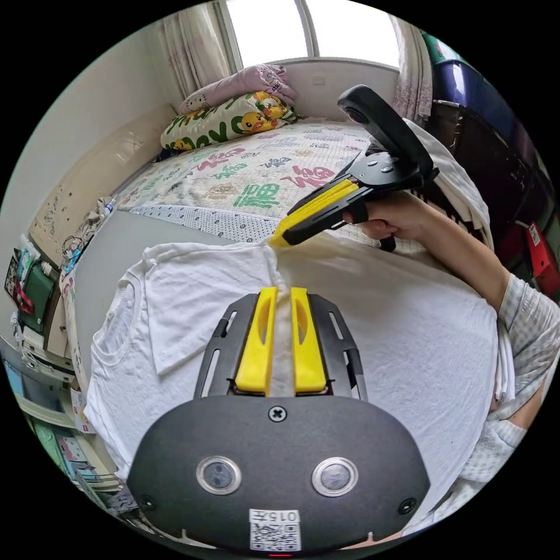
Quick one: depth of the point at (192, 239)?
40.3 centimetres
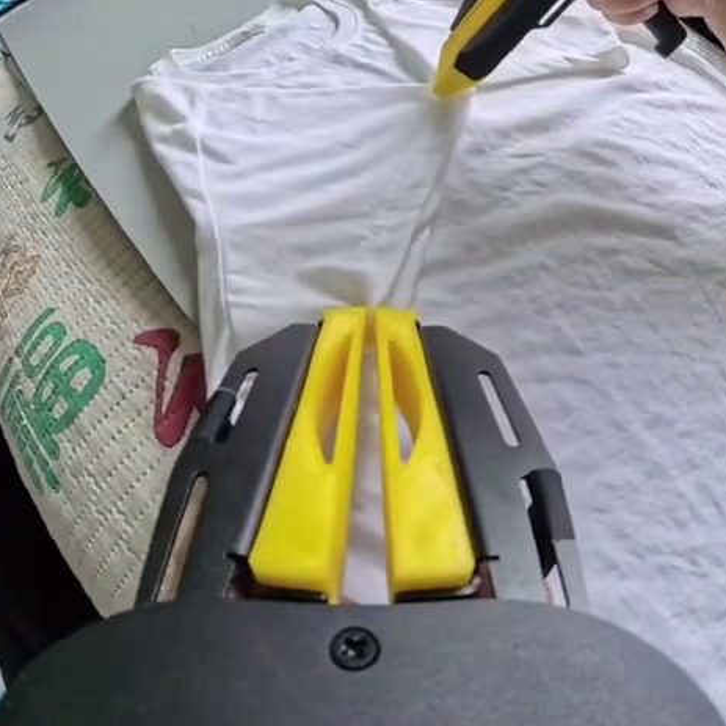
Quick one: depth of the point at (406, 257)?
31.7 centimetres
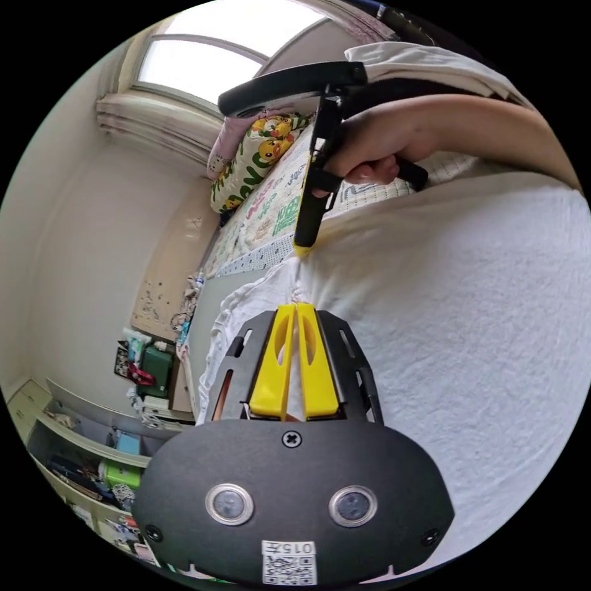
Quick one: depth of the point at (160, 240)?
221.6 centimetres
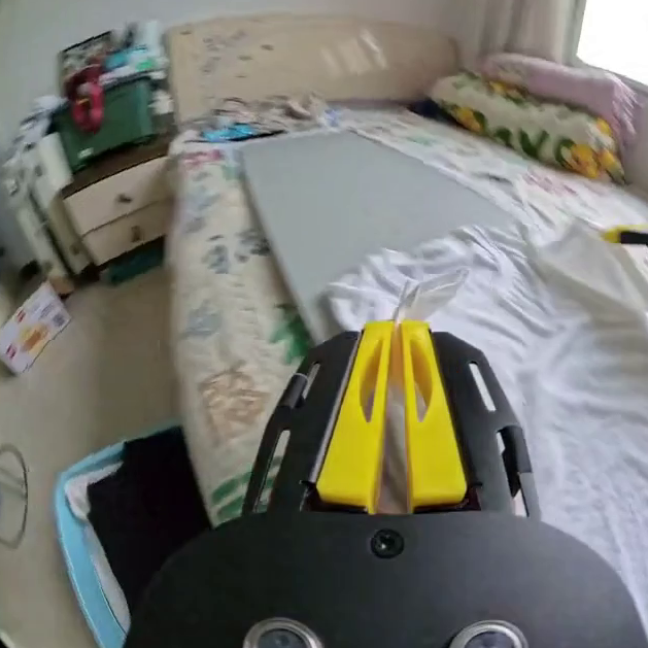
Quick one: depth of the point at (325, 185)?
83.0 centimetres
